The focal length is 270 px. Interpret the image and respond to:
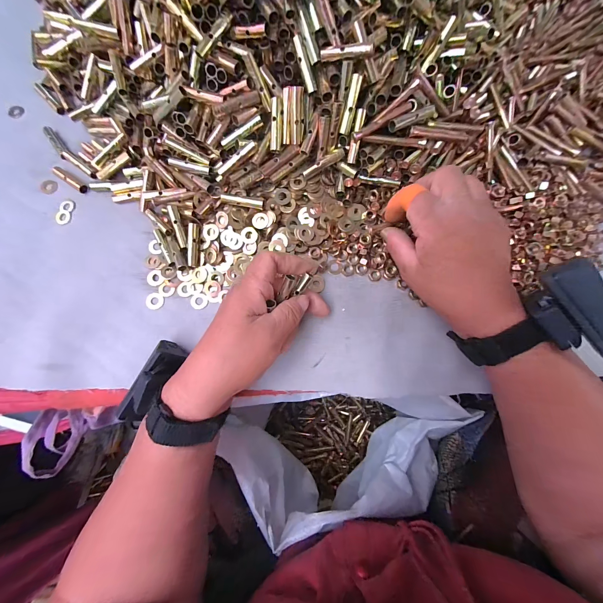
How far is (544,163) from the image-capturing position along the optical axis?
286mm

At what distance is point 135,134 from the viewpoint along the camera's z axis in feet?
0.970

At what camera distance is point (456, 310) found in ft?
0.716

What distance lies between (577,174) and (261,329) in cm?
37.9

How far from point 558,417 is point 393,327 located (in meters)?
0.146

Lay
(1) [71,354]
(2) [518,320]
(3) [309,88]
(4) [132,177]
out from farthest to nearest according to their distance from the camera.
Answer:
1. (4) [132,177]
2. (1) [71,354]
3. (3) [309,88]
4. (2) [518,320]

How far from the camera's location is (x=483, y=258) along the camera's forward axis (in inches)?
8.00

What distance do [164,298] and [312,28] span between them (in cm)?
27.1

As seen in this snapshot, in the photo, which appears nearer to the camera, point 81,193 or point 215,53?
point 215,53

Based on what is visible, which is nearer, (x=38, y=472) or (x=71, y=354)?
(x=71, y=354)

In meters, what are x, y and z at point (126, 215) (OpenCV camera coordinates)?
(-0.192, -0.094, 0.298)

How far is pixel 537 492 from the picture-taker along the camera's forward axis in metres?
0.238

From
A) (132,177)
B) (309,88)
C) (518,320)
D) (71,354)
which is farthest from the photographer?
(132,177)

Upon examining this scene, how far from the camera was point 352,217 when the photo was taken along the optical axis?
28.5 cm

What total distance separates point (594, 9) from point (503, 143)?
0.198m

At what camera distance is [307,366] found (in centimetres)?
27.0

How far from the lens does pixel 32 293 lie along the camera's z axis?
0.267 metres

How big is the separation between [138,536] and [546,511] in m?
0.330

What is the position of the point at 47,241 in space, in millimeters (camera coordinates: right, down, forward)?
(-267, -63, 286)

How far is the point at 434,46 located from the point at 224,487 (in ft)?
1.564

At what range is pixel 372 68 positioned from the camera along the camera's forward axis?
23.2cm

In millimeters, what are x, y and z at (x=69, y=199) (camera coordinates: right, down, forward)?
(-254, -112, 298)

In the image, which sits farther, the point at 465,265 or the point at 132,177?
the point at 132,177
